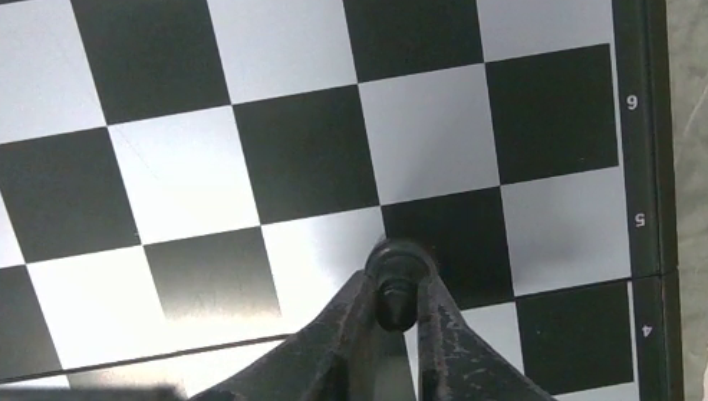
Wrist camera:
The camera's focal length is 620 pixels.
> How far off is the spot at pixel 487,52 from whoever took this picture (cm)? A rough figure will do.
The camera is 15 cm from the spot at pixel 487,52.
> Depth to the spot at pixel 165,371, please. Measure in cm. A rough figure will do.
It's 18 cm away.
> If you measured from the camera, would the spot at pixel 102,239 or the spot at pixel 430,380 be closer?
The spot at pixel 430,380, I think.
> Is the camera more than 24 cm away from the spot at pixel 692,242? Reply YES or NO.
NO.
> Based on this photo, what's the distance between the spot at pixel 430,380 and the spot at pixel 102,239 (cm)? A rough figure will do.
About 12 cm.
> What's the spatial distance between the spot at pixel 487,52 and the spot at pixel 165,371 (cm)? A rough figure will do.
Estimated: 12 cm.
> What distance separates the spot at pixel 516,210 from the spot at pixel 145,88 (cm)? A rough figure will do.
Looks like 10 cm.
